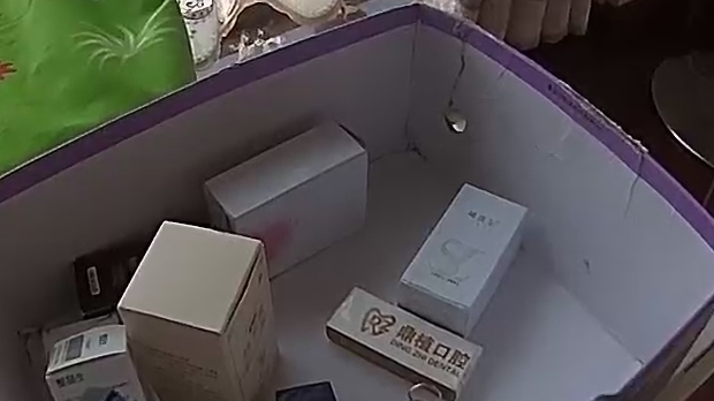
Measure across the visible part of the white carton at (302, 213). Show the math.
Real size ≈ 6.8 cm
Opposite edges: (269, 148), (322, 250)
Size in the image = √((322 − 269)² + (250 − 148)²) = 115 px
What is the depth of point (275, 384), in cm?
36.0
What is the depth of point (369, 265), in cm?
41.3
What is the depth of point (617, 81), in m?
1.334
